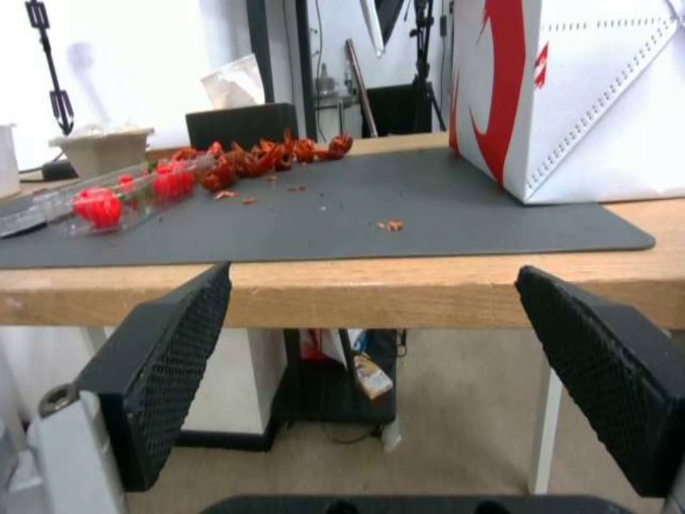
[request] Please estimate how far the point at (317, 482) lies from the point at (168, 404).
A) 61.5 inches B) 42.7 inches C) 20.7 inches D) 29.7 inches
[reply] B) 42.7 inches
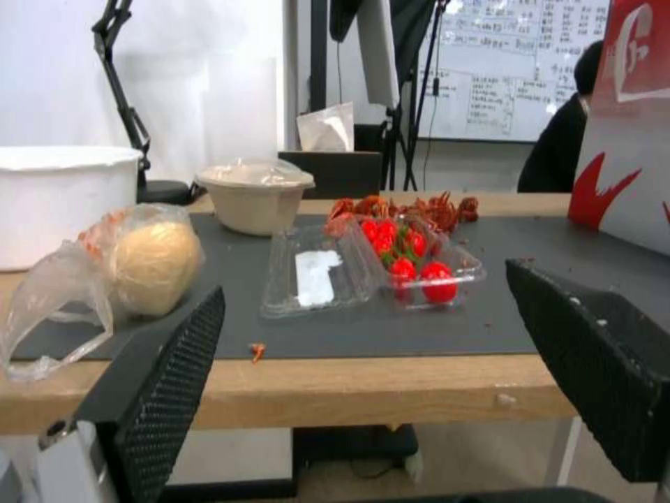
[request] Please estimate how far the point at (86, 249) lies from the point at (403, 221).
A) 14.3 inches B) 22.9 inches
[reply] A) 14.3 inches
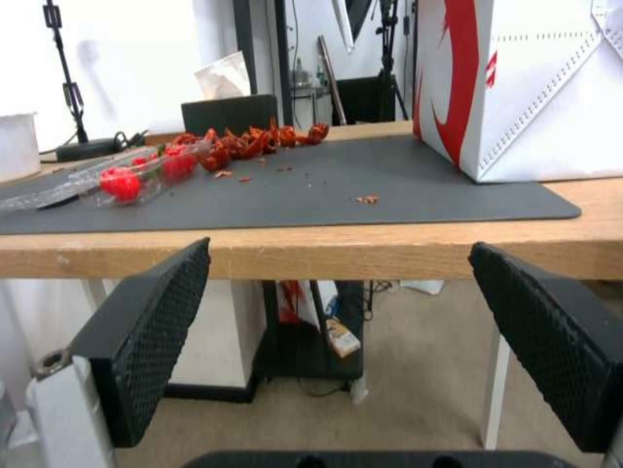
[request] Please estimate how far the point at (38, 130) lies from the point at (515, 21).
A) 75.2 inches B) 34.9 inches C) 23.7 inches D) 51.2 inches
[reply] D) 51.2 inches
